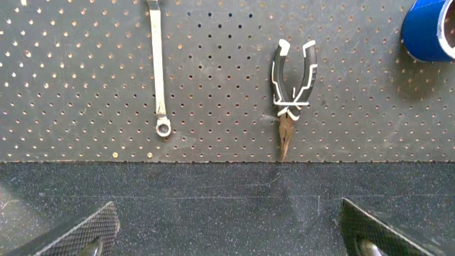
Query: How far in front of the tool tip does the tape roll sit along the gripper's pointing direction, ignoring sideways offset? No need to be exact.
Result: Still 0.23 meters.
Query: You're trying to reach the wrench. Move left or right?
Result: I'd say left.
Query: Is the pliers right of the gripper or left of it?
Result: That's right.
